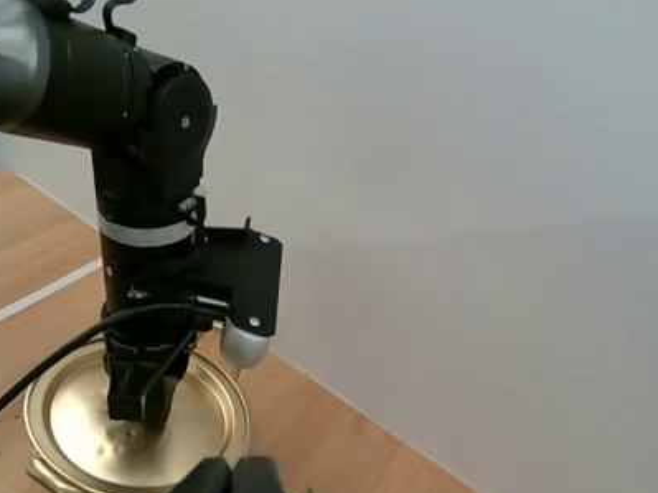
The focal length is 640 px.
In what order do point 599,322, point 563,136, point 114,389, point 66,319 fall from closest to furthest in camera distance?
point 114,389 → point 563,136 → point 599,322 → point 66,319

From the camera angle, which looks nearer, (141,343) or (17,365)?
(141,343)

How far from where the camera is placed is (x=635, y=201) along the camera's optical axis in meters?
0.449

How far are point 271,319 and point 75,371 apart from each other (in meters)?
0.208

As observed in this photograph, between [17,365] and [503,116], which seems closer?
[503,116]

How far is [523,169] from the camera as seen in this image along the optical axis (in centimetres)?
48.0

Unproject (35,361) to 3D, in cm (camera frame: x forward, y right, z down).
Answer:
(57.9, -27.4, 10.7)

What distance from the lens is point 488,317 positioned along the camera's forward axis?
53.8 cm

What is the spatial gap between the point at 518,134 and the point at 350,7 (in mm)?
159

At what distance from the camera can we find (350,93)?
20.78 inches

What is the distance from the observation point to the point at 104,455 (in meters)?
0.445

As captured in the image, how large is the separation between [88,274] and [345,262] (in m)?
0.298

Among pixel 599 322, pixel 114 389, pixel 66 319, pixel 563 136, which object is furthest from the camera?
pixel 66 319

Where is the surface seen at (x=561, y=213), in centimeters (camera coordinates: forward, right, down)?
(47.7, 17.0, -2.3)

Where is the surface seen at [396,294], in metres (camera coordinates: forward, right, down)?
(0.576, 0.060, 0.044)

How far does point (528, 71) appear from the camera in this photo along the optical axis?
1.490ft

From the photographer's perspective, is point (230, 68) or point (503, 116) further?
point (230, 68)

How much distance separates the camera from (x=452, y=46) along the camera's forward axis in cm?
47.4

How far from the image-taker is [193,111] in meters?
0.346

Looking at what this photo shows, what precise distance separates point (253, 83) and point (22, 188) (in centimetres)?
37.9

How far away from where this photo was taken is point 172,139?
1.119ft

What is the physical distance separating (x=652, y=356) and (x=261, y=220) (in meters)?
0.357

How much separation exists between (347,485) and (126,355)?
281mm
